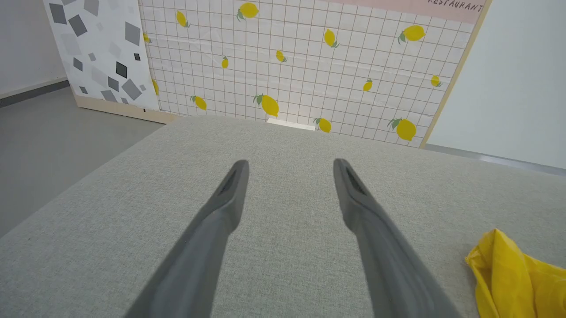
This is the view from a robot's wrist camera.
For pixel (386, 199) versus pixel (421, 18), the deeper object is pixel (421, 18).
For pixel (259, 253) versus pixel (70, 161), the deeper object is pixel (70, 161).
For pixel (470, 297) versus pixel (278, 114), the deeper object is pixel (278, 114).
